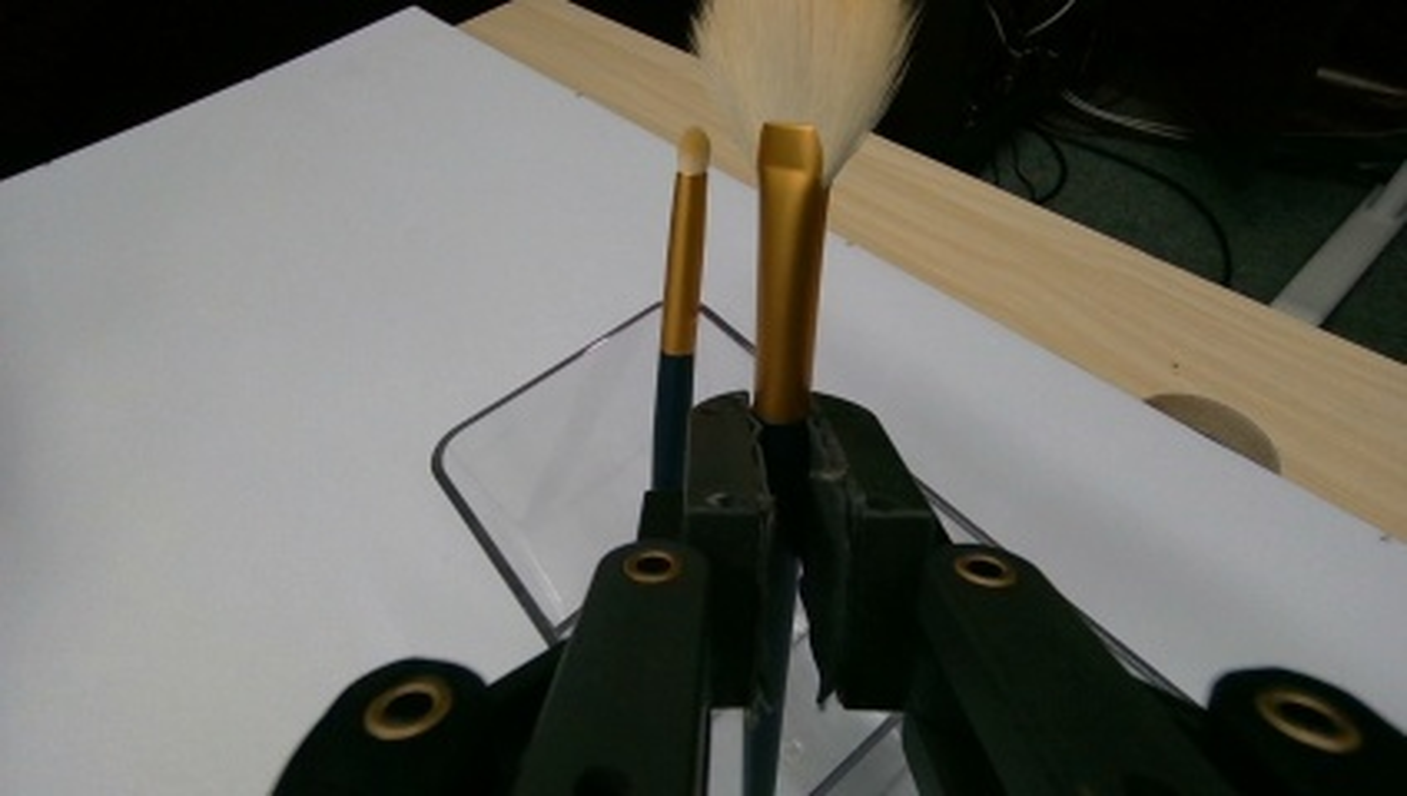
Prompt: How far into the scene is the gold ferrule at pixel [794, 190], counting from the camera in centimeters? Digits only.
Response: 8.5

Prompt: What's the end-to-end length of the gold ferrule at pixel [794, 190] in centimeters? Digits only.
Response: 3.7

